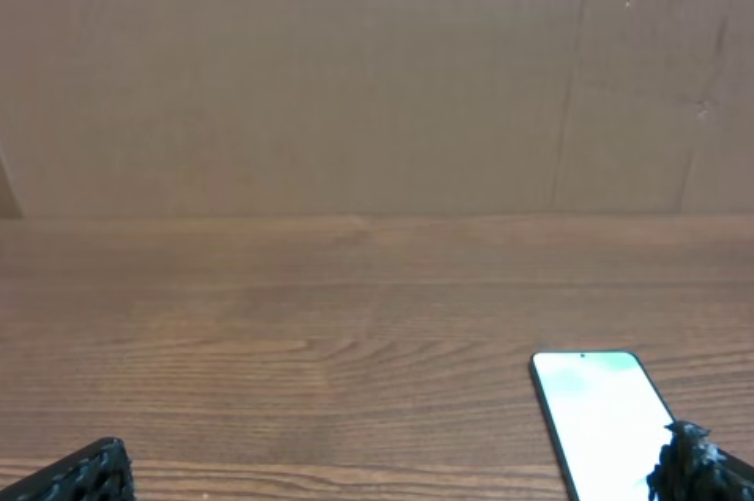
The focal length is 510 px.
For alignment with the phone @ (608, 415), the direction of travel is right.
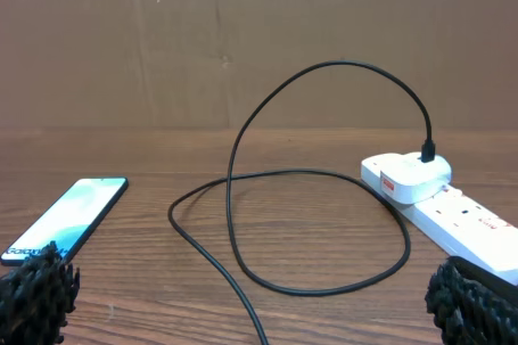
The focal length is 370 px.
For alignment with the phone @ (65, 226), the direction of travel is left.
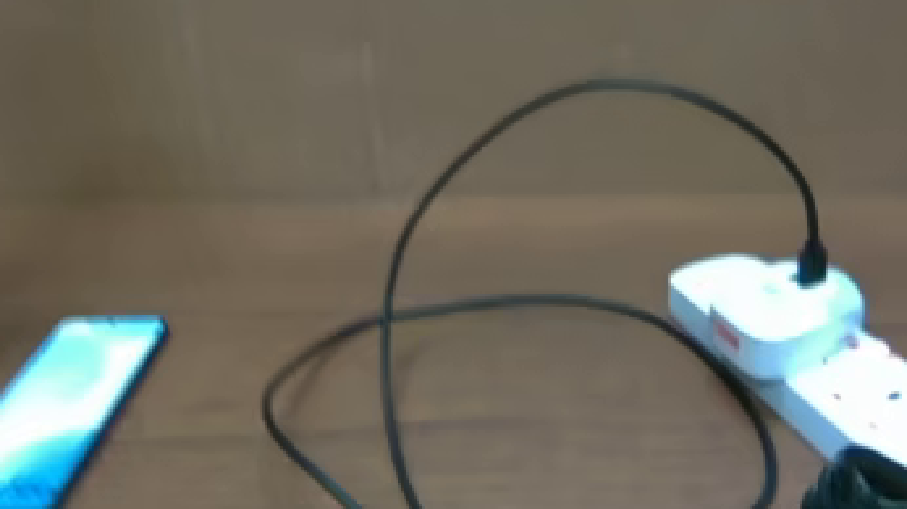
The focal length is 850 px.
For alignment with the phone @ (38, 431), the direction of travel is left.
